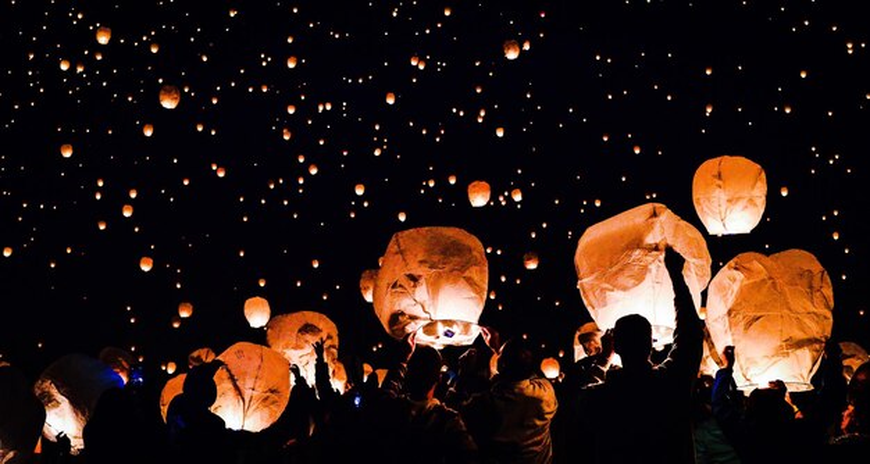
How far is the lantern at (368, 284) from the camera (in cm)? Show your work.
Edge pixels: (372, 269), (366, 302)
Physical size ~ 39.7 cm
Size in the image = sqrt((372 - 366)**2 + (302 - 269)**2) = 34 px
Focal length ~ 840 px
Distance = focal length * physical size / size in the image = 840 * 39.7 / 34 = 980.8 cm
